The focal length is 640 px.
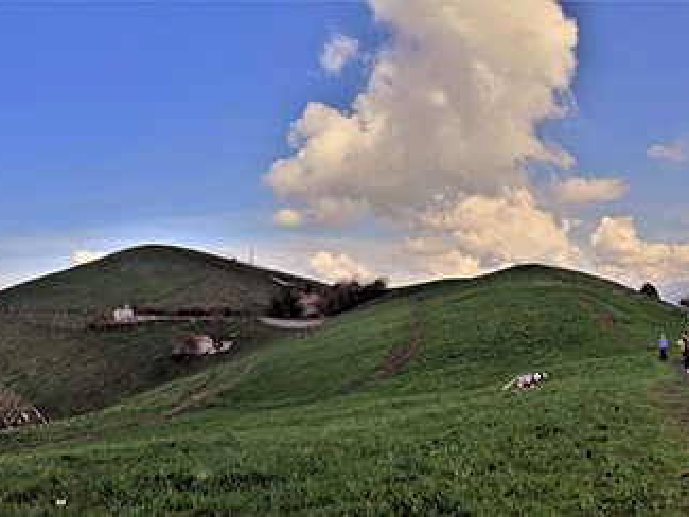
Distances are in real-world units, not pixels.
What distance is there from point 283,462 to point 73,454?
31.8 ft

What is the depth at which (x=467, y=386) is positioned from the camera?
39948mm

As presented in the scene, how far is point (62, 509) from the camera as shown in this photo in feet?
56.6

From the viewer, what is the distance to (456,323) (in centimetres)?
6699

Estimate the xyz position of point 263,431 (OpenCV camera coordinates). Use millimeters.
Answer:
(-3097, 7972, 32003)

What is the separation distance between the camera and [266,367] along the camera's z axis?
67439 millimetres

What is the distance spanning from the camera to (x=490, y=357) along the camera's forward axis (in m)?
49.4

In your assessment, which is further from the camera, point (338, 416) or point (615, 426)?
point (338, 416)

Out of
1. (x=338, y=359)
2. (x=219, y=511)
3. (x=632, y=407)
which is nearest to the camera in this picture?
(x=219, y=511)

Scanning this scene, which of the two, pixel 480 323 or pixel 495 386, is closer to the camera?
pixel 495 386

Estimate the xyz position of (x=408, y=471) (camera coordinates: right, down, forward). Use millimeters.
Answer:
(1743, 5738, 17394)

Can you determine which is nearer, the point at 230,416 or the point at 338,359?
the point at 230,416

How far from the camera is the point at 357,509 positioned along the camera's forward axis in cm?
1442

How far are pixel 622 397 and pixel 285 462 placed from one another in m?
14.1

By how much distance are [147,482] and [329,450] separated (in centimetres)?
511

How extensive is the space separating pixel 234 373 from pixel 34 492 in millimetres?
50368

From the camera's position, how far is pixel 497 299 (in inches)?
3011

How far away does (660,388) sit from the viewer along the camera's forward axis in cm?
2806

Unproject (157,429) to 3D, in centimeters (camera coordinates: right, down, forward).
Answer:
(-1039, 1084, 4636)

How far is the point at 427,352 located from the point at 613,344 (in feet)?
56.2

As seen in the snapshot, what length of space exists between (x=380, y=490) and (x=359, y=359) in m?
45.8

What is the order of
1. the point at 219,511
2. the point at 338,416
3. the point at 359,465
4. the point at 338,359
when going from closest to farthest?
the point at 219,511, the point at 359,465, the point at 338,416, the point at 338,359

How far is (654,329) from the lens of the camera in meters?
56.9
